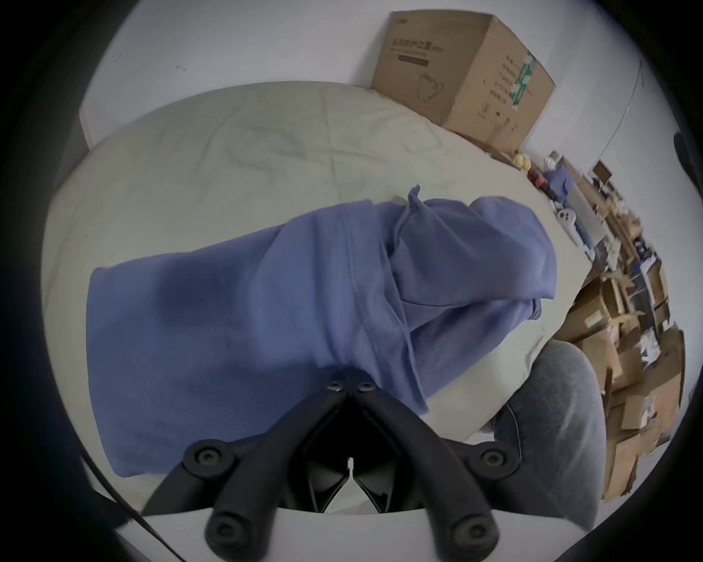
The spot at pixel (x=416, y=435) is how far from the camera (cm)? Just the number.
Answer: 5.4
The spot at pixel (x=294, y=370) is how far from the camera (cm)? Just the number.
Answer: 11.2
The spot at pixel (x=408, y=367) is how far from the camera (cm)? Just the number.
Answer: 11.6
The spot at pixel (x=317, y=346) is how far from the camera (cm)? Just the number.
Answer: 11.8
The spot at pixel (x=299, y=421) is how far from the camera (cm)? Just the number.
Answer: 6.3
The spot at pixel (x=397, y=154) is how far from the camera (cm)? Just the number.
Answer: 28.0
